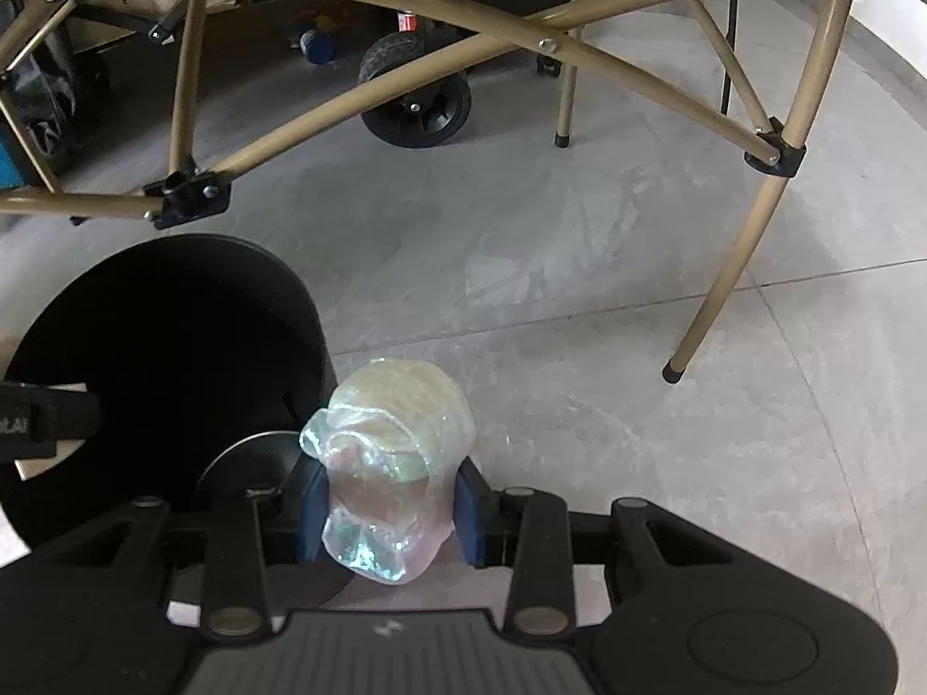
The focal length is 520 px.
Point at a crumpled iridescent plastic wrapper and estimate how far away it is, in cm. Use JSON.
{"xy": [389, 457], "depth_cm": 12.2}
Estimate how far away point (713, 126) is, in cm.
24.9
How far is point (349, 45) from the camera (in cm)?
100.5
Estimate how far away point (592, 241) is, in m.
0.644
